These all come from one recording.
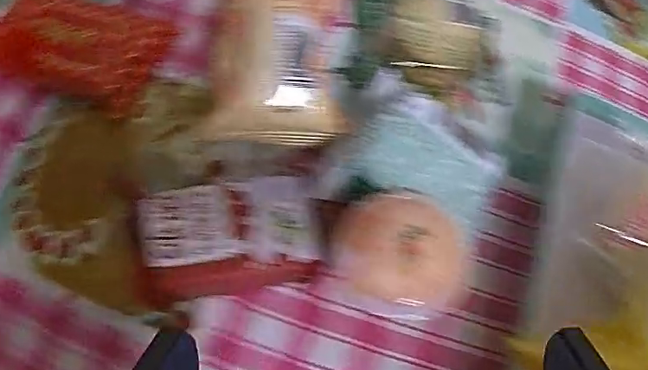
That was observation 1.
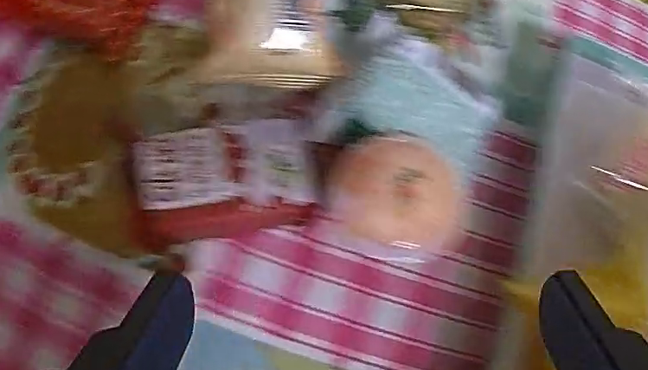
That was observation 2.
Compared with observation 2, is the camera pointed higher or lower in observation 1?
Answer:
Higher.
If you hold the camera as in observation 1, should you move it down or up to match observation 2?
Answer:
Down.
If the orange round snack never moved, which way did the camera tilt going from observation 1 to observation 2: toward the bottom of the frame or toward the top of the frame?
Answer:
Toward the bottom of the frame.
